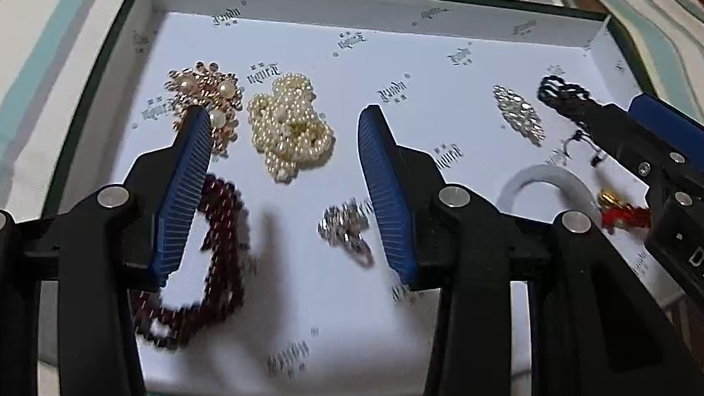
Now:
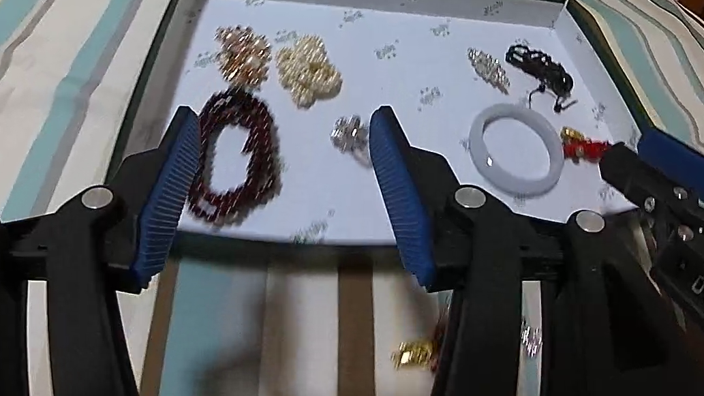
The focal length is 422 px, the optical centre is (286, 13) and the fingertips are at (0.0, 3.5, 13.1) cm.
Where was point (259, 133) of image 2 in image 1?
[222, 226]
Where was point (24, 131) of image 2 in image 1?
out of view
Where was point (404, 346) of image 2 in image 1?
out of view
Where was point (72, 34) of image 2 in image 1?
[0, 71]
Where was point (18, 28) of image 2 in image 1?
out of view
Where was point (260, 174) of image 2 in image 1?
[223, 285]
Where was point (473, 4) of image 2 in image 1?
[500, 23]
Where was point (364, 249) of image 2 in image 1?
out of view
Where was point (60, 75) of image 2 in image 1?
out of view
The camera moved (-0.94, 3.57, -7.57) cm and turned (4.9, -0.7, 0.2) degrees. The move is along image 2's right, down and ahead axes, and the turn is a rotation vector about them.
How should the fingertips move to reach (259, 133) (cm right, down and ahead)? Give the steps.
Match in image 1: (222, 226)
Lens distortion: too large to triangulate
Depth ~ 22.1 cm
Right of the camera = (x - centre x) * depth / focal length = (259 - 286) * 22.1 / 422 = -1.4 cm
Down from the camera = (y - centre y) * depth / focal length = (133 - 13) * 22.1 / 422 = 6.3 cm
Offset = (right, down, depth) - fingertips = (-1.4, 6.3, 22.1) - (0.0, 3.5, 13.1) = (-1.4, 2.8, 9.0) cm
Between the fingers? no
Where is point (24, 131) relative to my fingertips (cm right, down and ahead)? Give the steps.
Match in image 1: out of view, so can't triangulate
Depth ~ 21.1 cm
Right of the camera ~ -15.8 cm
Down from the camera ~ 7.1 cm
Offset = (right, down, depth) - fingertips = (-15.8, 7.1, 21.1) - (0.0, 3.5, 13.1) = (-15.8, 3.6, 8.0) cm
Between the fingers? no
